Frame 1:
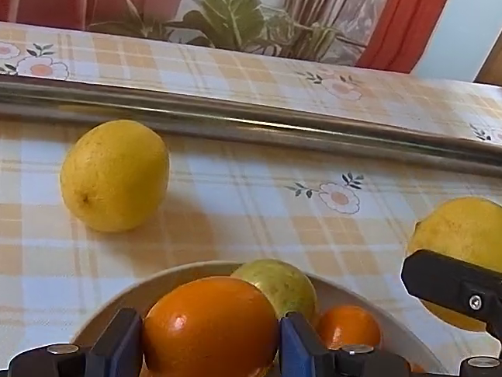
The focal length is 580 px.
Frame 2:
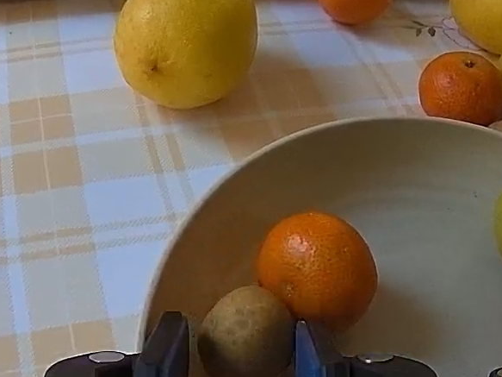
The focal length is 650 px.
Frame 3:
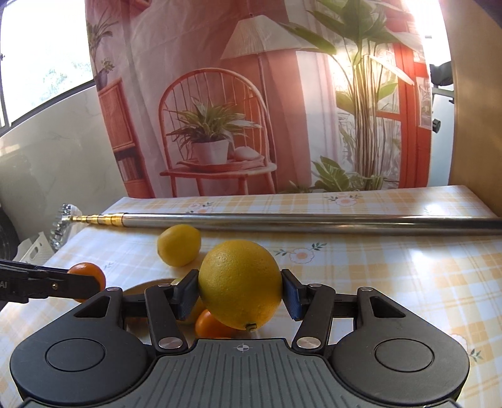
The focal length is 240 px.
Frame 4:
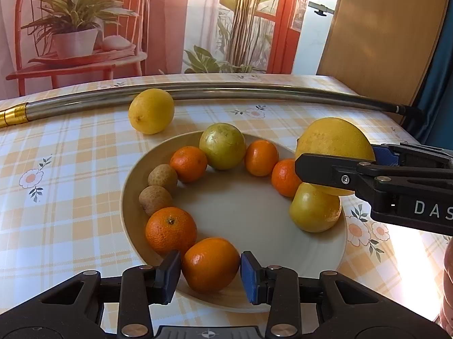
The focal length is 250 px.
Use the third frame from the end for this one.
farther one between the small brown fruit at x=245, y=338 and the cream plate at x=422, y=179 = the cream plate
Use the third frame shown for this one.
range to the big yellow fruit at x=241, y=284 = 11.4 cm
